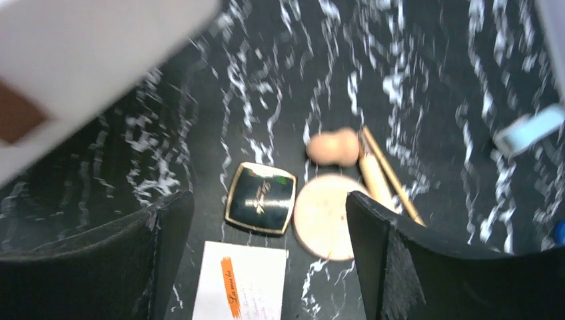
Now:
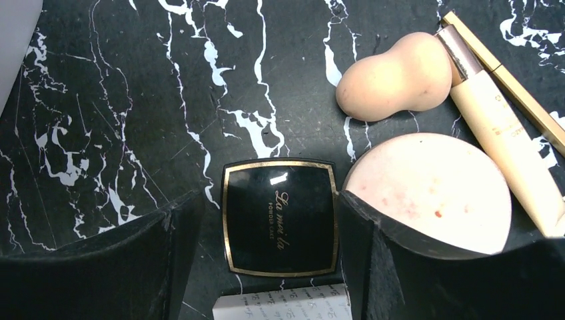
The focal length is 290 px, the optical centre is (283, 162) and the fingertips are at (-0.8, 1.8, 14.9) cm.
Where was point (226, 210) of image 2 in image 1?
[235, 184]
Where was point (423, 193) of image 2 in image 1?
[337, 204]
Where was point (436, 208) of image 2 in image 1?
[342, 214]
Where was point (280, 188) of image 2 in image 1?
[266, 180]
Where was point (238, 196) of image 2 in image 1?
[243, 178]
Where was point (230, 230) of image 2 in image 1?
[234, 196]
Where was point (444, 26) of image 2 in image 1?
[361, 131]
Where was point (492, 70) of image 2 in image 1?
[379, 158]
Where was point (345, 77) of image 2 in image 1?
[312, 140]
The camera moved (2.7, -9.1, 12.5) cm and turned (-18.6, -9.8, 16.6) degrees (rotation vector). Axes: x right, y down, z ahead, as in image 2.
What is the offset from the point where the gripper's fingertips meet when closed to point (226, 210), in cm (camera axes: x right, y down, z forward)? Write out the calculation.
In image 1: (235, 184)
Lens distortion: small
Corrected for the turn = (235, 184) rotated by (18.6, 9.8, -16.6) degrees = (279, 96)
Disparity in y = 96 − 210 = -114 px
Pixels from centre = 96 − 162 = -66 px
Depth = (focal length × move down − pixels from centre × move ahead) ÷ disparity = (290 × (-9.1) − (-66) × 12.5) ÷ (-114) = (-2639 − (-825)) ÷ (-114) = -1814 ÷ (-114) = 15.9 cm
Right of the camera = (x − centre x) × depth ÷ focal length = (226 − 283) × 15.9 ÷ 290 = -3.1 cm
Down from the camera = (y − centre y) × depth ÷ focal length = (210 − 162) × 15.9 ÷ 290 = 2.6 cm
From the fingertips = (right, down, depth) − fingertips = (-3.1, 2.6, 15.9) − (-0.8, 1.8, 14.9) = (-2.3, 0.8, 1.0) cm
Between the fingers? maybe
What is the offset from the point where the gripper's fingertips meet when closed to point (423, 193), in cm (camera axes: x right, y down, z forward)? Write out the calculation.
In image 1: (337, 204)
Lens distortion: small
Corrected for the turn = (337, 204) rotated by (18.6, 9.8, -16.6) degrees = (388, 84)
Disparity in y = 84 − 193 = -109 px
Pixels from centre = 84 − 162 = -78 px
Depth = (focal length × move down − pixels from centre × move ahead) ÷ disparity = (290 × (-9.1) − (-78) × 12.5) ÷ (-109) = (-2639 − (-975)) ÷ (-109) = -1664 ÷ (-109) = 15.3 cm
Right of the camera = (x − centre x) × depth ÷ focal length = (423 − 283) × 15.3 ÷ 290 = 7.4 cm
Down from the camera = (y − centre y) × depth ÷ focal length = (193 − 162) × 15.3 ÷ 290 = 1.6 cm
From the fingertips = (right, down, depth) − fingertips = (7.4, 1.6, 15.3) − (-0.8, 1.8, 14.9) = (8.2, -0.2, 0.4) cm
Between the fingers? no
